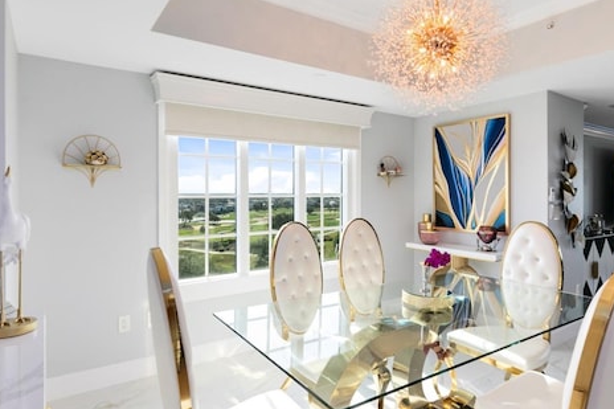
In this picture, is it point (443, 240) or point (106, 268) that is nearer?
point (106, 268)

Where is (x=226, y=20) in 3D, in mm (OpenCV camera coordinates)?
(-491, -1129, 2313)

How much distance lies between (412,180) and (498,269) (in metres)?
1.34

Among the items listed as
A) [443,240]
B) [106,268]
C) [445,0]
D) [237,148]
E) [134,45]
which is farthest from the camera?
[443,240]

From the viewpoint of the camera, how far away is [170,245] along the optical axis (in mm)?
3088

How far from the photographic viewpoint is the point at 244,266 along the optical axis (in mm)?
3488

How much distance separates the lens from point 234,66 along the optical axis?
2.72 metres

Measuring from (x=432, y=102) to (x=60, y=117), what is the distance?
8.21ft

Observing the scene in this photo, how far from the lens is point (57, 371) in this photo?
8.86 ft

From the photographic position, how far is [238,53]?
2.44 m

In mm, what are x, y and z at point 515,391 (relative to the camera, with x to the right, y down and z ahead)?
(927, 826, 1764)

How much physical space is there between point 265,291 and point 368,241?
1.09 m

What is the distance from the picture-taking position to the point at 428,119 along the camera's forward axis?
171 inches

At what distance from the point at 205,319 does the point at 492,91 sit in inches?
124

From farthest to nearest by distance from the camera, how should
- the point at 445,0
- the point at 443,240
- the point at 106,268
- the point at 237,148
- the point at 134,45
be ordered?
1. the point at 443,240
2. the point at 237,148
3. the point at 106,268
4. the point at 134,45
5. the point at 445,0

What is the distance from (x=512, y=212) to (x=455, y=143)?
3.01ft

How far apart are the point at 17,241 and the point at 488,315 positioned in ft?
7.70

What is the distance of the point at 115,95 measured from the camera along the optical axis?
2.83m

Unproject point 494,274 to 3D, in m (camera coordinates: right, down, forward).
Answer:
(1.82, 0.67, 3.79)

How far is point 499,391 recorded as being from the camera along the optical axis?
69.6 inches

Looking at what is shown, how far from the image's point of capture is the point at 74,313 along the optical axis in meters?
2.74

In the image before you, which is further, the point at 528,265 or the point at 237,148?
the point at 237,148

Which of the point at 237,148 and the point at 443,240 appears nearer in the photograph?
the point at 237,148
